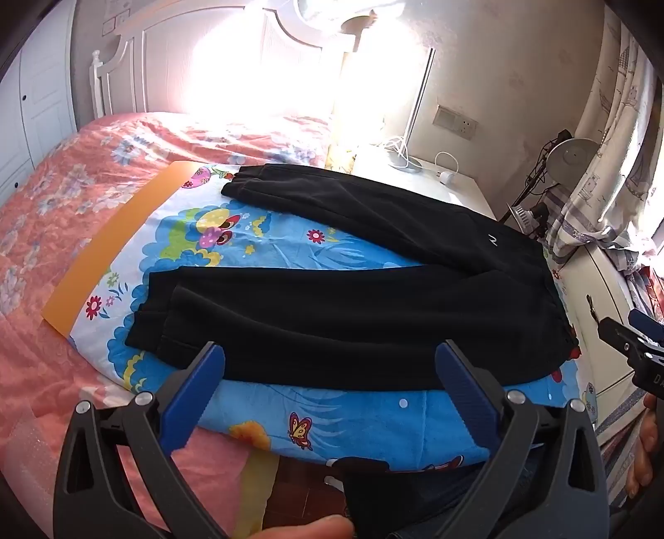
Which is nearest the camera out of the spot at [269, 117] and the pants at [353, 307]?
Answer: pants at [353, 307]
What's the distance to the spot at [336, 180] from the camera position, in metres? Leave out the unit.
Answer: 0.576
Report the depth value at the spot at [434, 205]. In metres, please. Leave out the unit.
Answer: 0.574
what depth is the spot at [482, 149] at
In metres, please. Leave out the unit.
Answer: 0.820
